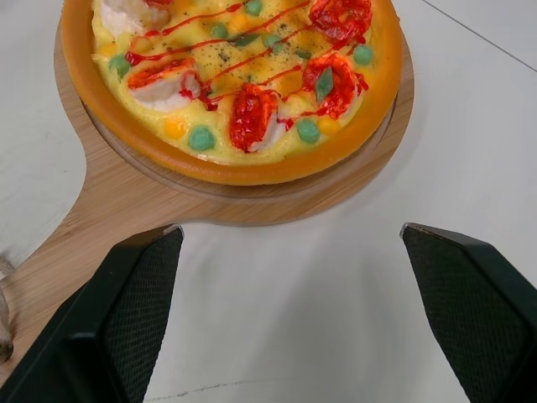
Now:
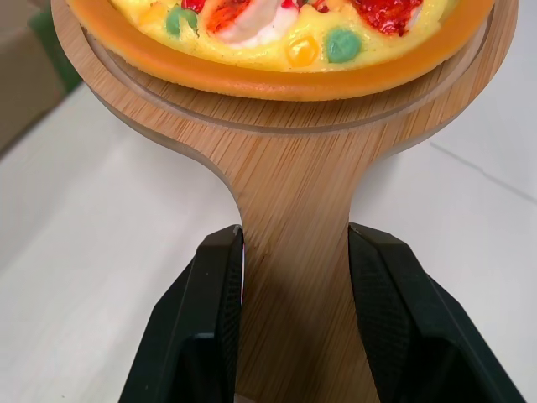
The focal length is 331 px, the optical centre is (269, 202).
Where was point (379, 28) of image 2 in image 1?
moved
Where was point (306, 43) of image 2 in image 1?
moved
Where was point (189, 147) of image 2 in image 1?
moved
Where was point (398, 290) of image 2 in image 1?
on the gripper
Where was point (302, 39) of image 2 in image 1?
moved
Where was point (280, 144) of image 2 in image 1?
moved
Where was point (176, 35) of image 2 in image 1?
moved
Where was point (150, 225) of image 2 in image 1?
hidden
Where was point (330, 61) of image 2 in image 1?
moved
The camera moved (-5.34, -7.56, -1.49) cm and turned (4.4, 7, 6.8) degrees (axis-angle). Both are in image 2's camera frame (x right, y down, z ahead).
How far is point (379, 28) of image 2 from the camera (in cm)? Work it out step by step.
Match in image 1: it moved, so can't triangulate
Estimated depth: about 10.0 cm
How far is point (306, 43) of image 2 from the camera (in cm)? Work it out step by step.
Match in image 1: it moved, so can't triangulate
Estimated depth: about 9.7 cm
